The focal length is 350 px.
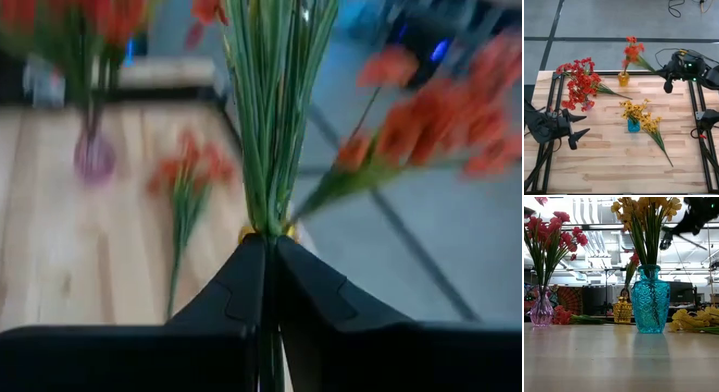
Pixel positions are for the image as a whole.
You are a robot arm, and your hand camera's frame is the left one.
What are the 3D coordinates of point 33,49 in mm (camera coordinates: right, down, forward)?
(-235, -152, 348)

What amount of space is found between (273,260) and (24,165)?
0.552m

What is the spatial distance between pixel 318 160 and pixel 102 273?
1761 millimetres

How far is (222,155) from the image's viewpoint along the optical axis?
2.017 feet

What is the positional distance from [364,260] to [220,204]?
1254 millimetres

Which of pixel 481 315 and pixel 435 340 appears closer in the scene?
pixel 435 340

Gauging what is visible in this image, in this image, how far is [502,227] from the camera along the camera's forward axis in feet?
6.554

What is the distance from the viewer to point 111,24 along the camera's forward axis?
30.5cm

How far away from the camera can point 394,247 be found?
172.2 cm

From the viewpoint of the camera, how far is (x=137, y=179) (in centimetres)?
53.6

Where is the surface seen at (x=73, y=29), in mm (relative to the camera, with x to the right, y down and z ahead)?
(-189, -167, 341)

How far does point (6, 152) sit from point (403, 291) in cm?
151.3

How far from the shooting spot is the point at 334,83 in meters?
2.862

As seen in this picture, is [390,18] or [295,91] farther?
[390,18]

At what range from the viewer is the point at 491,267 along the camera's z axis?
175.7cm

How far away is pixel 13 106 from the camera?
1.943 feet

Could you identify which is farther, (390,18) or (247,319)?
(390,18)

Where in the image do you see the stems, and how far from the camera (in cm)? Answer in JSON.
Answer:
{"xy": [273, 121], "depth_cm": 11.4}
